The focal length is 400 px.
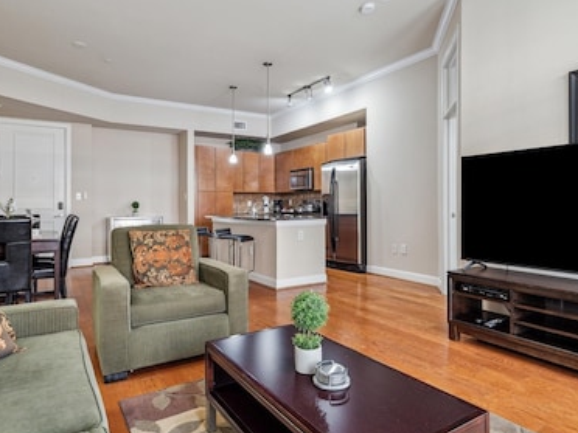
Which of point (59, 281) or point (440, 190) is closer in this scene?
point (59, 281)

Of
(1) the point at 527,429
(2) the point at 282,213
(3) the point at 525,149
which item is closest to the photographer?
(1) the point at 527,429

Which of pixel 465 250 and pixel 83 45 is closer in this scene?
pixel 465 250

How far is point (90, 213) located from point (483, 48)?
6.41 metres

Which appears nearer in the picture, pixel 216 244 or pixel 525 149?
pixel 525 149

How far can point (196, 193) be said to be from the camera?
7737mm

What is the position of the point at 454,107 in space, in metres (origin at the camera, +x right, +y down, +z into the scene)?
(1.71, -1.12, 4.15)

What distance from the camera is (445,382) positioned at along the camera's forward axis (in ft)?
7.67

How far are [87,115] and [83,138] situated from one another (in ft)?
2.44

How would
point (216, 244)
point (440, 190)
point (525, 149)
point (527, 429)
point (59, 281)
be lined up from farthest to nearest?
point (216, 244)
point (440, 190)
point (59, 281)
point (525, 149)
point (527, 429)

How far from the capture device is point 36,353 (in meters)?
1.59

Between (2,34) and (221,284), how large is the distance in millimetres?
3867

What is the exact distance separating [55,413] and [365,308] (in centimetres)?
322

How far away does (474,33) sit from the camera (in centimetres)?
340

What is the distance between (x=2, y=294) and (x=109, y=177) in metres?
4.21

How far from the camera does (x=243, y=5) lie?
3.81 metres

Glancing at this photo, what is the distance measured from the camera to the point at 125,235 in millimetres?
2932

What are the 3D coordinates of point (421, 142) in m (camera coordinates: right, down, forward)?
(1.69, -0.94, 5.11)

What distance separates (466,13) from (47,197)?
6.41 m

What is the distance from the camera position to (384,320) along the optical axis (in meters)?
3.59

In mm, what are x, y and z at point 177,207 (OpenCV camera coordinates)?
(-2189, -171, 7894)

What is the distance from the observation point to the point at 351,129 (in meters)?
6.91

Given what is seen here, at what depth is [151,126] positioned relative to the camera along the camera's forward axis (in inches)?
278
